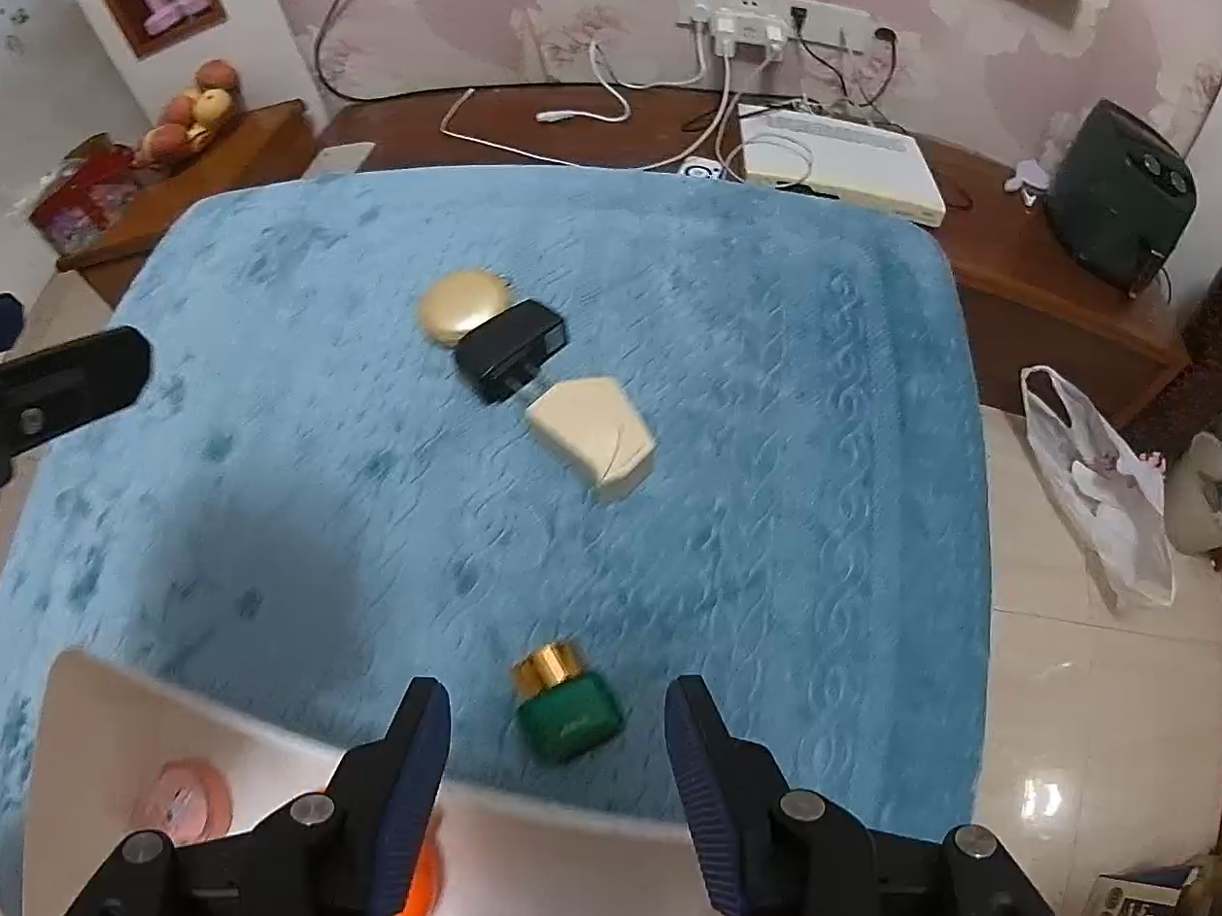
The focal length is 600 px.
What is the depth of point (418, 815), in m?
0.088
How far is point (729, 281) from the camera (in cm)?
32.0
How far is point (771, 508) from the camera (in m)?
0.272
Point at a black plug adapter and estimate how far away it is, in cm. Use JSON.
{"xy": [509, 350], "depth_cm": 29.4}
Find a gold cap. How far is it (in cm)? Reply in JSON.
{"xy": [552, 666], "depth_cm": 23.4}
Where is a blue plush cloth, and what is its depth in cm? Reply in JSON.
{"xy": [794, 396], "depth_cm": 29.0}
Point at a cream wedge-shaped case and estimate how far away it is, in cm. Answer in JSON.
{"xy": [594, 435], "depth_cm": 27.0}
